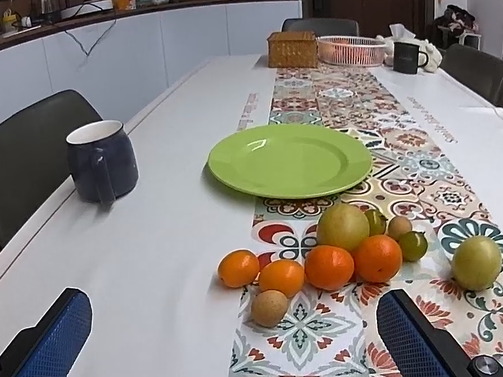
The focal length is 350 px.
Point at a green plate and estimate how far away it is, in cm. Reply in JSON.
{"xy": [280, 162], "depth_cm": 47.4}
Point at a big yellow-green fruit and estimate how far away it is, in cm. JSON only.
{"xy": [478, 256], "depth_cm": 23.8}
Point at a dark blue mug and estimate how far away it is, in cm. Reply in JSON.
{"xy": [101, 154], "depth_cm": 38.5}
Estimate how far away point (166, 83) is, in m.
2.116
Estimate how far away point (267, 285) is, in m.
0.267
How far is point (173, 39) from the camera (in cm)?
205.9
